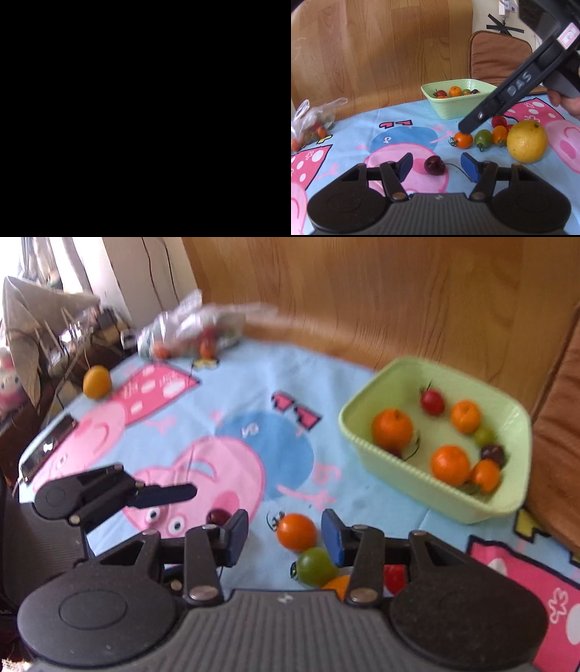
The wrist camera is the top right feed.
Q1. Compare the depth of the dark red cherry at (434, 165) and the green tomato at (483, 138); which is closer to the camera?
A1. The closer one is the dark red cherry.

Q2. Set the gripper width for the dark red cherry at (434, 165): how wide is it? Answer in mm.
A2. roughly 26 millimetres

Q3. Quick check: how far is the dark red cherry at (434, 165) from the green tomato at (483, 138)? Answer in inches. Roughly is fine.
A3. 3 inches

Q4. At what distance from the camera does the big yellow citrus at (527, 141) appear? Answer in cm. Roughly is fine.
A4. About 15 centimetres.

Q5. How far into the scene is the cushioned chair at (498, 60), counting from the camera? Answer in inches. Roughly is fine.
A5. 18 inches from the camera.

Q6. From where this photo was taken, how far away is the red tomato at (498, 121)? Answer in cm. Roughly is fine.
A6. Its depth is about 23 centimetres.

